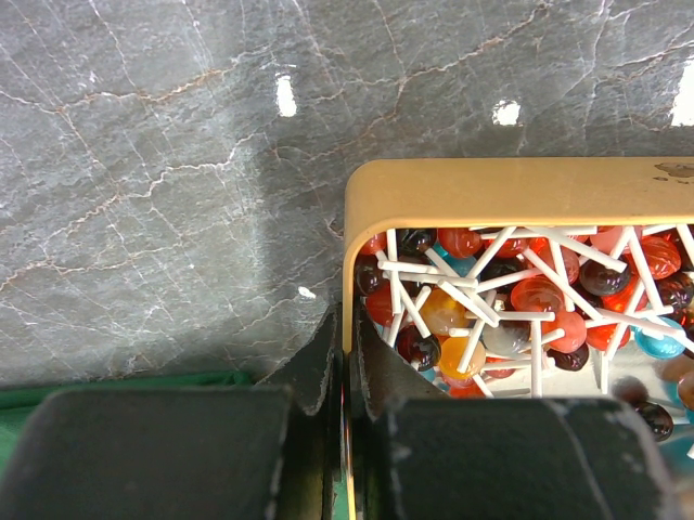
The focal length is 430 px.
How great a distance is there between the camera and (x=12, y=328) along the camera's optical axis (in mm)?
156

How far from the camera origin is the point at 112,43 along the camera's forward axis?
0.114 m

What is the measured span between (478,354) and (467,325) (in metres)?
0.011

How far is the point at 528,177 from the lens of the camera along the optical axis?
11.6cm

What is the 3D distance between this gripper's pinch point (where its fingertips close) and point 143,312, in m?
0.075

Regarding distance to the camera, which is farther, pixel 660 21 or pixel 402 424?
pixel 660 21

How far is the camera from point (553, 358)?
0.492ft

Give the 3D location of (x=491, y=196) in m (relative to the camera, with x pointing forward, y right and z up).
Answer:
(0.105, 0.034, 0.016)

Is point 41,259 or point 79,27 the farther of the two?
point 41,259

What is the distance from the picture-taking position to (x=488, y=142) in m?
0.129

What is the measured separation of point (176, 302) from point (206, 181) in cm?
4.8

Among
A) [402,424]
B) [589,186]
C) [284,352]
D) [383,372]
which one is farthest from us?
[284,352]

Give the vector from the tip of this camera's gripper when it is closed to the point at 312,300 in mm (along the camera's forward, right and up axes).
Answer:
(4, -13, 4)

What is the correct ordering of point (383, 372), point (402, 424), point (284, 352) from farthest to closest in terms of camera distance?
point (284, 352) → point (383, 372) → point (402, 424)

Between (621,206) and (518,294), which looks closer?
(621,206)

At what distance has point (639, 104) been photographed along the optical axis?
124 millimetres

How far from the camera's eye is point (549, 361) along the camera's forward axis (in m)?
0.153

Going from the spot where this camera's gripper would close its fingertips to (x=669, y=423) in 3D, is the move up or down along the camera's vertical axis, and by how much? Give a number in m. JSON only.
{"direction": "down", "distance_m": 0.048}

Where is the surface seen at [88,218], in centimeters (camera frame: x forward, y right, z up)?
(13.7, -8.6, 1.4)

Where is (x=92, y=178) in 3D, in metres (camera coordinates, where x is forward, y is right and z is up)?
(0.130, -0.081, 0.026)

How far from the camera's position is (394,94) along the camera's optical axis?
0.399 feet

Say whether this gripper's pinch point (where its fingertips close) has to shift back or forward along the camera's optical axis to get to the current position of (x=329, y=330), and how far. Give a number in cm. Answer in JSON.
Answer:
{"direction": "back", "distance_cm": 3.5}

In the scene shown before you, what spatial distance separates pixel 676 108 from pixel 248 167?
12.9 centimetres

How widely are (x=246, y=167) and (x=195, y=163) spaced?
0.051 feet

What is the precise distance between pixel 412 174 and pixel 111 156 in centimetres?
9.1

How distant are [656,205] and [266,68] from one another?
4.16 inches

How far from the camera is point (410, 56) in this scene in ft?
0.384
